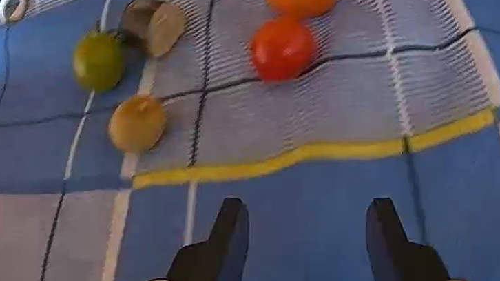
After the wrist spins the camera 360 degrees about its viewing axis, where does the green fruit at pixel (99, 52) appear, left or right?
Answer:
left
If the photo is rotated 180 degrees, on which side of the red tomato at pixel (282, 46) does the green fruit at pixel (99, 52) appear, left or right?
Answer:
right
